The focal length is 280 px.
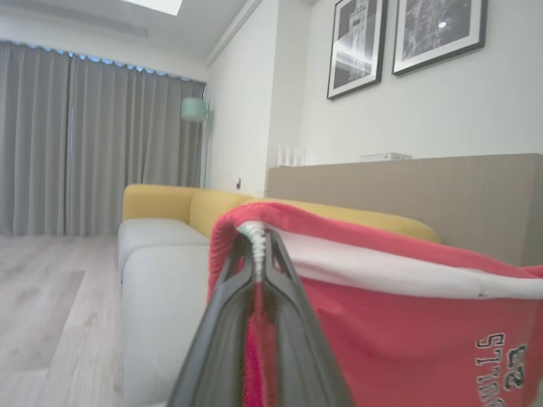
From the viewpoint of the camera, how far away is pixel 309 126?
2.083 m

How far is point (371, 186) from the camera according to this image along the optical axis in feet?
3.998

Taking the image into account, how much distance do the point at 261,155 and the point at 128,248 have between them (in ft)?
3.754

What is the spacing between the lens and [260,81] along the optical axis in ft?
7.312

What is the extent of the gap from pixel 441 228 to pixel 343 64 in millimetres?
1236

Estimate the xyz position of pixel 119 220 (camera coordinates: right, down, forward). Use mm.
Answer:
(-1877, 213, 3304)

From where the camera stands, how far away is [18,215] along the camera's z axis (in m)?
2.800

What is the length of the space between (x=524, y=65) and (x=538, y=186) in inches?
20.85

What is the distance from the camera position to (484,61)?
3.602 ft

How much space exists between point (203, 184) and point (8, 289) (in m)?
2.329

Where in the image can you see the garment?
(404, 333)

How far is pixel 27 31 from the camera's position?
2712 millimetres

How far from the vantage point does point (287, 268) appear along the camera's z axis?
85mm

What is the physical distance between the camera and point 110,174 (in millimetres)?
3239

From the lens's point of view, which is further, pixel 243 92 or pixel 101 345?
pixel 243 92

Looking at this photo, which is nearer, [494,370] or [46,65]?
[494,370]

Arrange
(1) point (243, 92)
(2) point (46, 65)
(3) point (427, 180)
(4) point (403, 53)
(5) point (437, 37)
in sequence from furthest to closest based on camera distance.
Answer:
(2) point (46, 65) > (1) point (243, 92) > (4) point (403, 53) > (5) point (437, 37) > (3) point (427, 180)

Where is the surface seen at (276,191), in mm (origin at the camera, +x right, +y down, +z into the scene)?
(37, -84, 1946)
